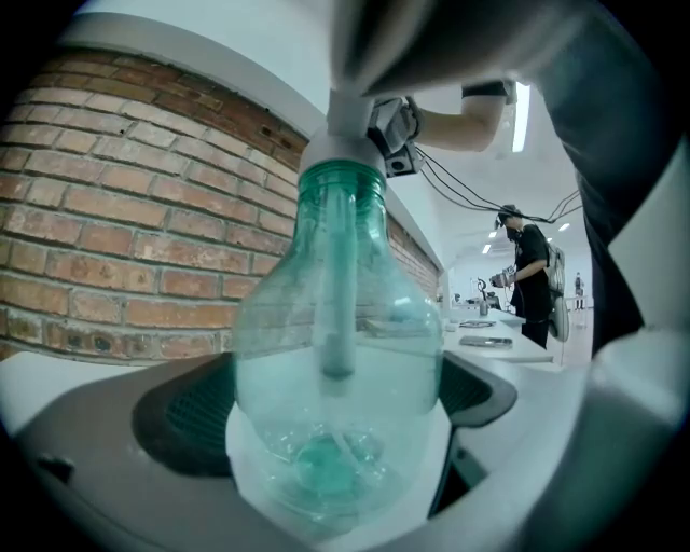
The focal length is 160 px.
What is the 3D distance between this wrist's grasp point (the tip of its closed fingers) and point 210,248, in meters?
0.336

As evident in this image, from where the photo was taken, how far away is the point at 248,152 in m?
0.332

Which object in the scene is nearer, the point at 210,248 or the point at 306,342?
the point at 306,342

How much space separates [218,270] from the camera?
0.282 metres

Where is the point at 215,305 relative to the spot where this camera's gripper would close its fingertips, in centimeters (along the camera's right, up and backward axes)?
(-26.1, -0.5, -16.1)

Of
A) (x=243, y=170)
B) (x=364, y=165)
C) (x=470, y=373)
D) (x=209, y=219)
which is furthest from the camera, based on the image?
(x=243, y=170)

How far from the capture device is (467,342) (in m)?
0.384

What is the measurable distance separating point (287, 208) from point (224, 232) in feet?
0.619

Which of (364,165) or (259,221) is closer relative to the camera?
(364,165)

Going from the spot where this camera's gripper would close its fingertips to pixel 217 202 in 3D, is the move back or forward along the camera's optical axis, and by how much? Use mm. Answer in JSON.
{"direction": "forward", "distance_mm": 171}

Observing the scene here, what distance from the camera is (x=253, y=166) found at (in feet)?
1.137

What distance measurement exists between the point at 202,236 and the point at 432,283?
2.503 meters

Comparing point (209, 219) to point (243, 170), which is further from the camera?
point (243, 170)

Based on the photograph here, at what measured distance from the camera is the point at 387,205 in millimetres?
871

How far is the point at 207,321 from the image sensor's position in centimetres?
25.5

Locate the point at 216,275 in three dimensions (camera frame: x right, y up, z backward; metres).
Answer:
(-0.253, 0.001, -0.278)

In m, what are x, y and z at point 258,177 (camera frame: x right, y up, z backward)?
(-0.220, 0.257, -0.358)

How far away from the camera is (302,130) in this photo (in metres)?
0.439

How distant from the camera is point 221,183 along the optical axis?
0.286m

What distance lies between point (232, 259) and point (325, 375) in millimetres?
343

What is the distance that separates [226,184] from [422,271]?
1.769m

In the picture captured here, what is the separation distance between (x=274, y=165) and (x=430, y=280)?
2190 mm

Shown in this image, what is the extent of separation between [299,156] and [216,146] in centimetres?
26.9

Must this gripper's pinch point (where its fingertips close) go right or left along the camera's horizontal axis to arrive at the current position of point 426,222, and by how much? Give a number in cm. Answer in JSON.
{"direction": "right", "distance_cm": 77.3}

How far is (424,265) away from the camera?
1.771 meters

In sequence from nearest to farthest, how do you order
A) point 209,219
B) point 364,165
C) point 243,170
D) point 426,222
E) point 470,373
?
point 470,373
point 364,165
point 209,219
point 243,170
point 426,222

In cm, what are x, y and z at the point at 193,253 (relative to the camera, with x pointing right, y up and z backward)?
(-28.5, 4.2, -24.5)
